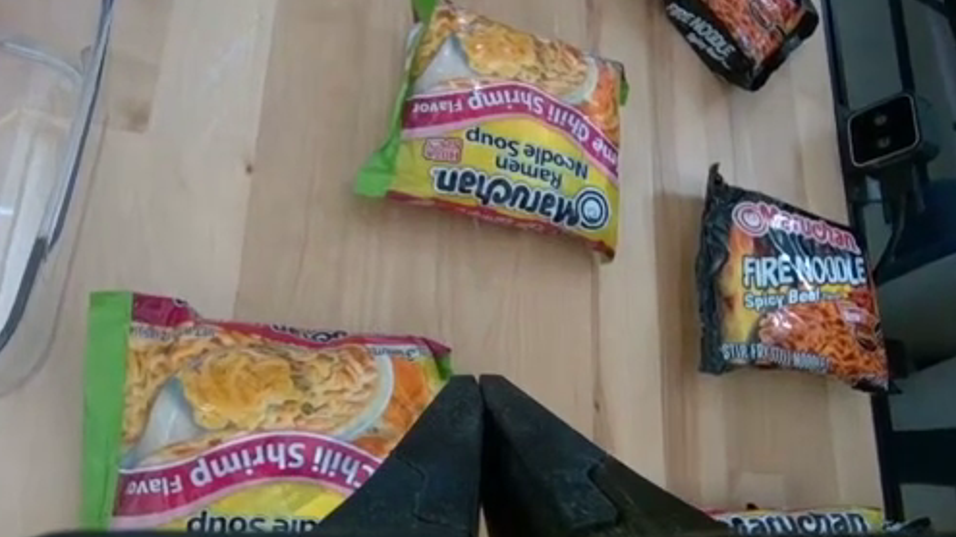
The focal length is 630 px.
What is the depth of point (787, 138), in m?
0.447
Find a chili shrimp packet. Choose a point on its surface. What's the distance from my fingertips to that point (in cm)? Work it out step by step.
Where the fingertips would meet: at (482, 414), depth: about 11.0 cm
Chili shrimp packet: at (499, 151), depth: about 29.7 cm
Ahead = object depth - fingertip depth = 29.7 - 11.0 = 18.7 cm
Right of the fingertips: about 2.5 cm
Down from the fingertips: about -9.2 cm
Total distance = sqrt(ahead^2 + right^2 + down^2) = sqrt(18.7^2 + 2.5^2 + (-9.2)^2) = 21.0 cm
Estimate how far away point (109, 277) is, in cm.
25.2
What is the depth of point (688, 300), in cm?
37.6
